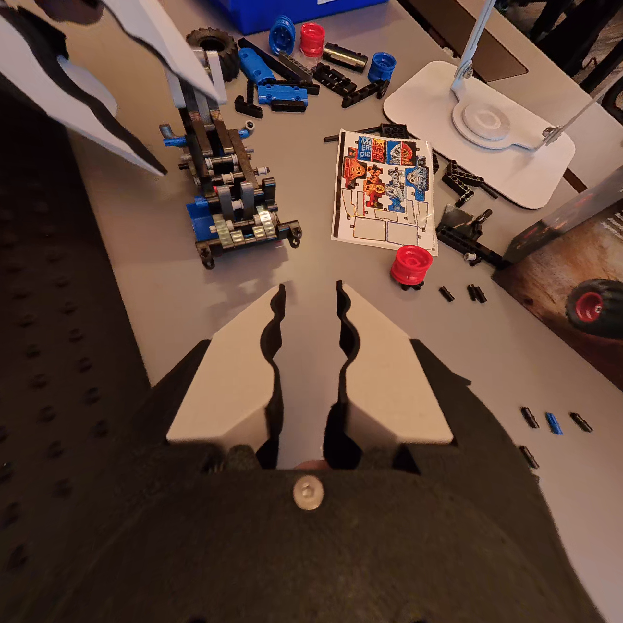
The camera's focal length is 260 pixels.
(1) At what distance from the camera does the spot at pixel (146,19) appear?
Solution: That's 135 mm.
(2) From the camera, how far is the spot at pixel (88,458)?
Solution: That's 151 mm.
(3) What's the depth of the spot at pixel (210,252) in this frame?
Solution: Its depth is about 181 mm.
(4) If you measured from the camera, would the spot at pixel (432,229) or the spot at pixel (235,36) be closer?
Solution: The spot at pixel (432,229).
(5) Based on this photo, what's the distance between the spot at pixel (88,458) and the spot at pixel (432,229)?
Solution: It comes to 326 mm.
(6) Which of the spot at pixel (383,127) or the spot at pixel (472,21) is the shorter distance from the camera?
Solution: The spot at pixel (383,127).
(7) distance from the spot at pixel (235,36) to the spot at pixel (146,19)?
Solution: Approximately 282 mm.
